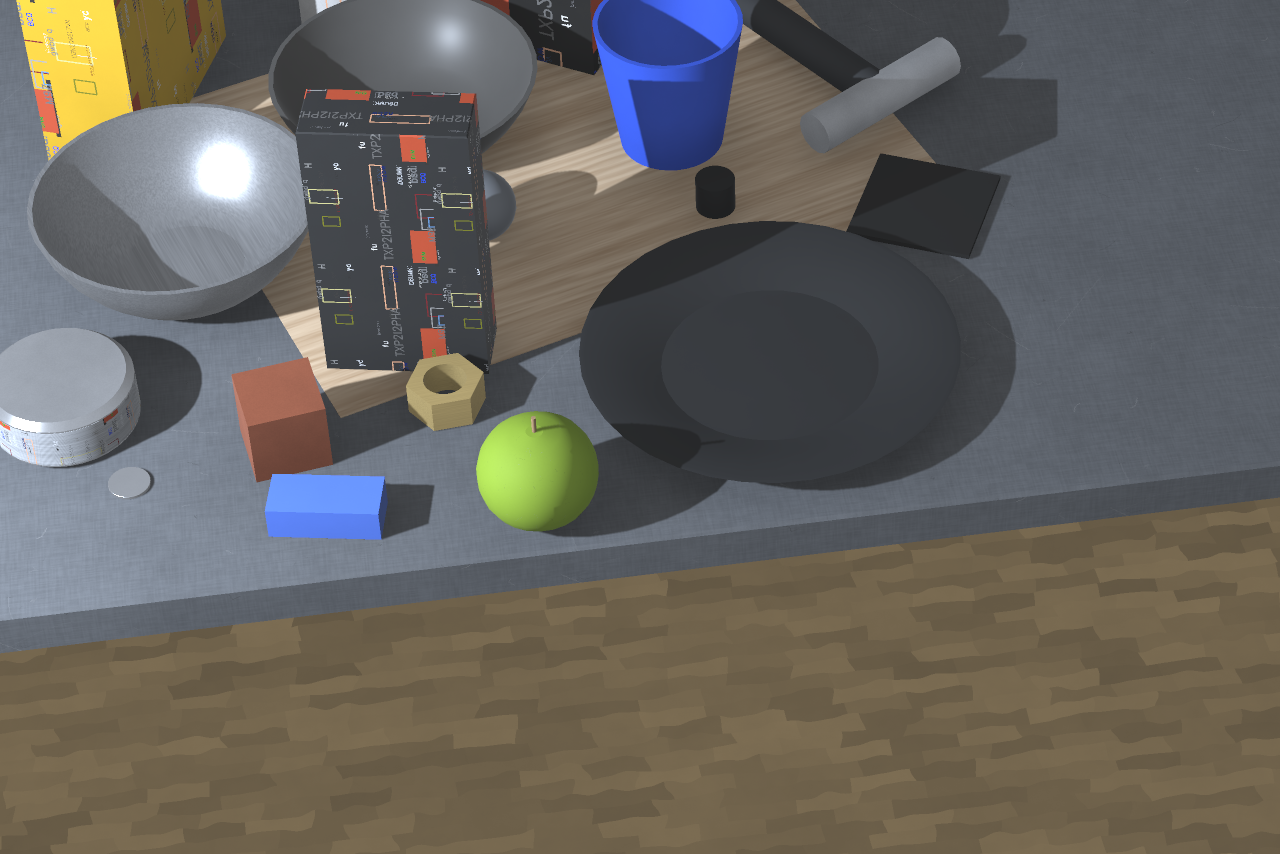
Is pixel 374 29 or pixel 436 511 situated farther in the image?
pixel 374 29

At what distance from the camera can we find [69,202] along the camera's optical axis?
6.710ft

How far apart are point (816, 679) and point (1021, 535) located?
0.24 m

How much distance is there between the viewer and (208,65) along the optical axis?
2184 mm

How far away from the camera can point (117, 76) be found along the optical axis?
2050 millimetres

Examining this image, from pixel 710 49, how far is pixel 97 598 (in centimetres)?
52.5

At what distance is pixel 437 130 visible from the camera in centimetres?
185.8

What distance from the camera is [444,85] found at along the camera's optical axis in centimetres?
215.5

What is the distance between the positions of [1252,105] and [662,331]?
0.41 metres

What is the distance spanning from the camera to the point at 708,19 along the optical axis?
2.09 metres

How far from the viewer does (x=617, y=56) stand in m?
2.04

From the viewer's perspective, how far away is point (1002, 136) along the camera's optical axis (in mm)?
2112

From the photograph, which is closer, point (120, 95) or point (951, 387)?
point (951, 387)

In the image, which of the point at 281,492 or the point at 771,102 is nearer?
the point at 281,492

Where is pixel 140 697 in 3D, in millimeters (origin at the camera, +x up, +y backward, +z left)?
(-221, -2821, 408)

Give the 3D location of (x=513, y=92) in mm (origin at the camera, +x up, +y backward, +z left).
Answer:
(205, -2117, 78)

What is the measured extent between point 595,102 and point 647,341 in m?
0.23

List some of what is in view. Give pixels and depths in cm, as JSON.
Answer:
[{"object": "cup", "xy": [669, 75], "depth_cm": 203.1}, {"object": "cap", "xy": [715, 192], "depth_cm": 205.1}]
